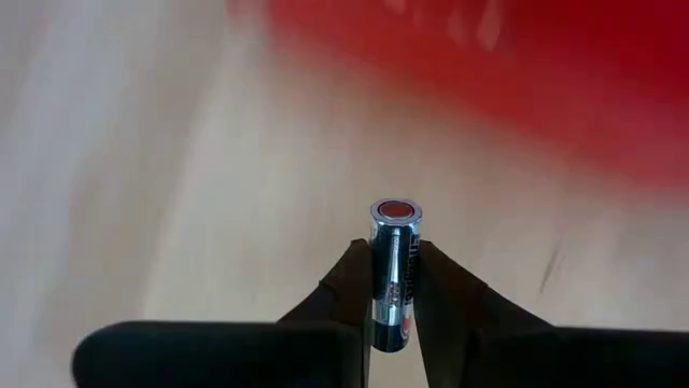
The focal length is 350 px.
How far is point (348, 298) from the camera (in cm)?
7.0
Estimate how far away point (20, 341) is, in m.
0.188
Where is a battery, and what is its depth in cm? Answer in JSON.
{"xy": [393, 268], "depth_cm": 9.1}
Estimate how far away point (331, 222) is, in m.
0.207
